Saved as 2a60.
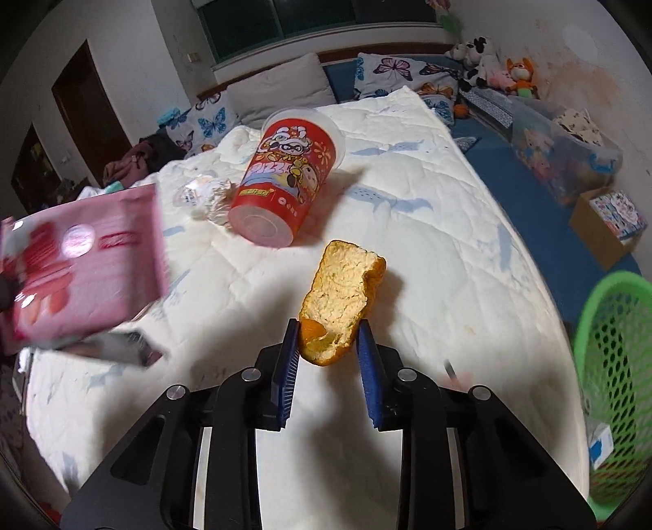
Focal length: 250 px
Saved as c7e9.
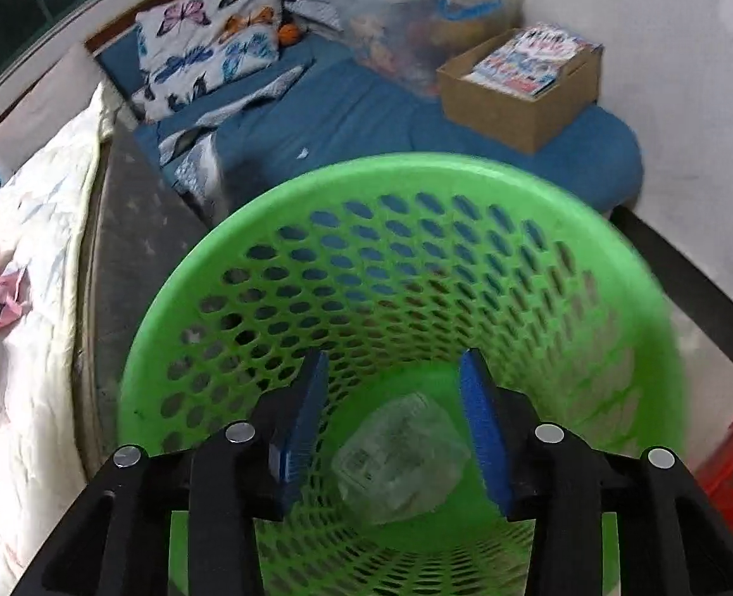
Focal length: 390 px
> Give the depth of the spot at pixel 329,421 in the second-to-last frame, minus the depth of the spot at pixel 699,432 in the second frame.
-43.6 cm
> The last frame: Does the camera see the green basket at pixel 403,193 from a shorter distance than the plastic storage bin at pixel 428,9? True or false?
True
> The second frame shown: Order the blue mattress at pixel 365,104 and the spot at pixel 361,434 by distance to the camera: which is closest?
The spot at pixel 361,434
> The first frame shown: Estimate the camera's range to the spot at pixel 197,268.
~21.9 cm
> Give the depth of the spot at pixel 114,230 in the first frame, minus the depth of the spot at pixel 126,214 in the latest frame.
-23.6 cm
